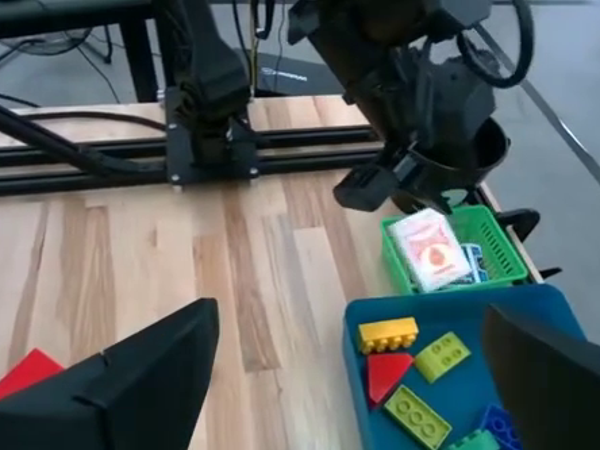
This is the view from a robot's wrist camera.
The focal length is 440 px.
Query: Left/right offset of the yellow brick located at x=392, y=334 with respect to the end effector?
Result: right by 7.8cm
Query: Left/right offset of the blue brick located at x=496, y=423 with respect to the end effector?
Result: right by 17.8cm
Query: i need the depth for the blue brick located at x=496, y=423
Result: ~44.2cm
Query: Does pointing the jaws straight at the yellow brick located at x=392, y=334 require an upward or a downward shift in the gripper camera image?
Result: down
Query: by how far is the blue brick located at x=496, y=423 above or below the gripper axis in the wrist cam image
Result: down by 27.0cm
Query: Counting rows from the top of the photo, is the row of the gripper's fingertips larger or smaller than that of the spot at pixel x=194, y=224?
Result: larger
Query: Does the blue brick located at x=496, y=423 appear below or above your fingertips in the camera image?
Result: below
